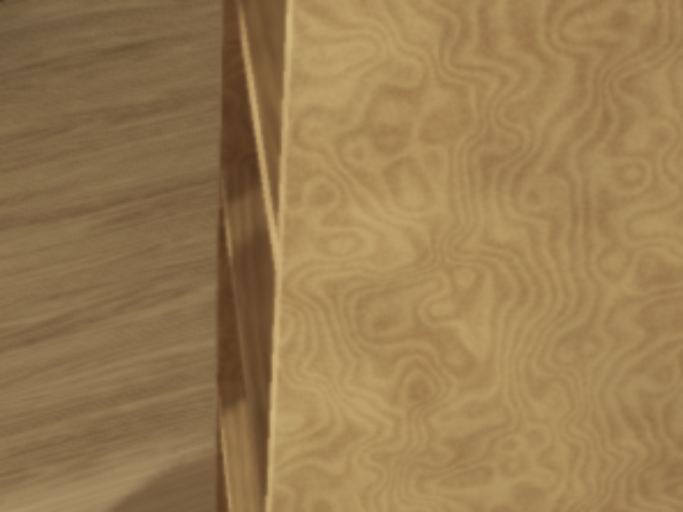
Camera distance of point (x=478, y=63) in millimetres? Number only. 675
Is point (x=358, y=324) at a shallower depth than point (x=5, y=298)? yes
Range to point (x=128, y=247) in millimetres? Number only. 2831
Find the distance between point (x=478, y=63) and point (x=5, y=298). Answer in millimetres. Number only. 2124
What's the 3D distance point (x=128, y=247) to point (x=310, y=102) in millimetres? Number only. 2176
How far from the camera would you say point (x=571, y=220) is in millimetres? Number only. 728
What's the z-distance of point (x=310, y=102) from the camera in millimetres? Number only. 678
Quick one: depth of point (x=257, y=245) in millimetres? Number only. 1007
